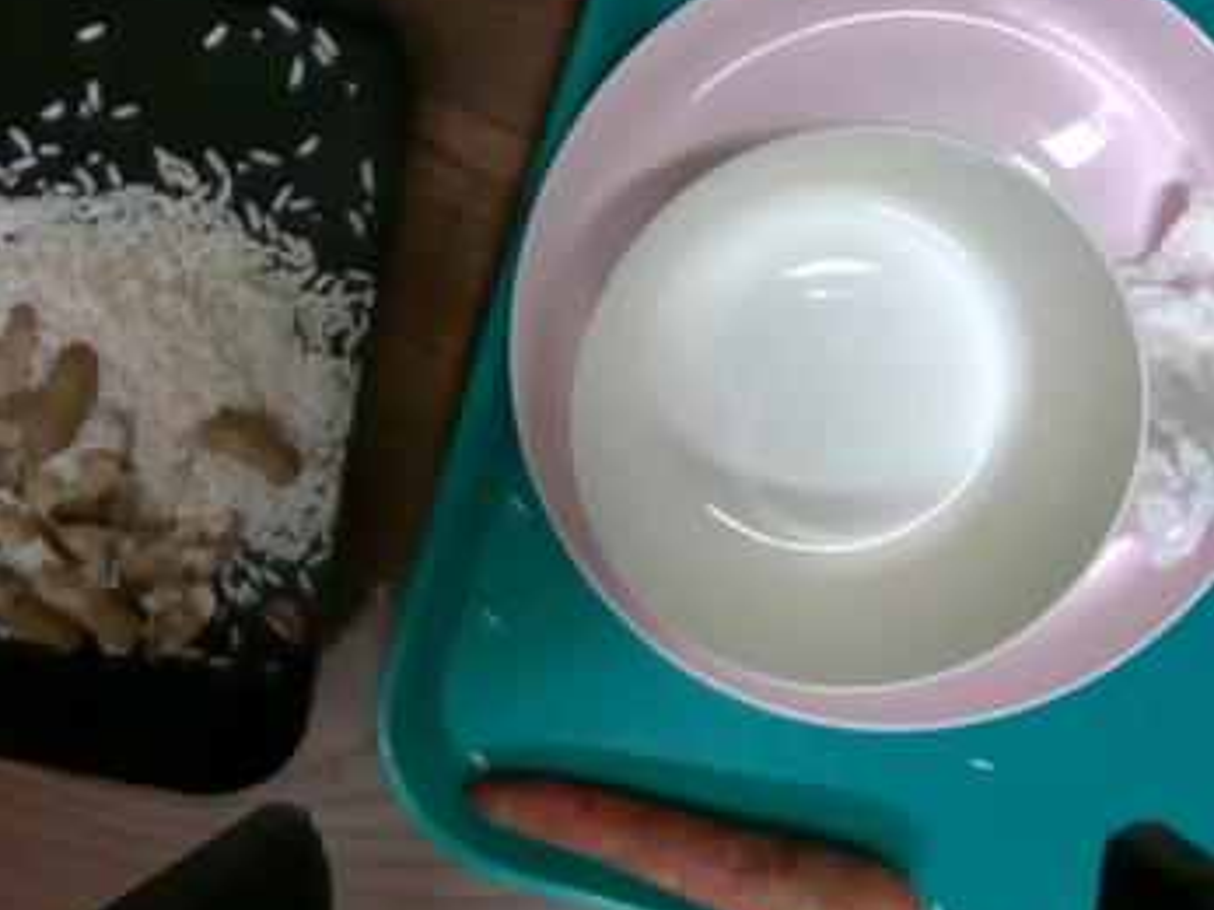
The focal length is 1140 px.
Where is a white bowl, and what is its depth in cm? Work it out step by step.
Location: (865, 372)
Opposite edges: (701, 644), (1017, 170)
Apparent size = √((1017 - 701)² + (644 - 170)²) = 570 px
Actual size ≈ 12.6 cm
Distance from the camera = focal length · actual size / apparent size = 1140 · 12.6 / 570 = 25.2 cm
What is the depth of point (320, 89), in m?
0.263
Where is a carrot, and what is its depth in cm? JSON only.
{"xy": [795, 887], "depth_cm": 29.4}
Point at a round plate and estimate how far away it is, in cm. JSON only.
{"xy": [960, 29], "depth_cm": 25.6}
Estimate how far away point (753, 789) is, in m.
0.310
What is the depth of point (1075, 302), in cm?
24.7
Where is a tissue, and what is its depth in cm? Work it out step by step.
Location: (1191, 292)
Opposite edges: (1184, 212), (1199, 544)
Apparent size = √((1199 - 1184)² + (544 - 212)²) = 332 px
Actual size ≈ 7.9 cm
Distance from the camera = focal length · actual size / apparent size = 1140 · 7.9 / 332 = 27.1 cm
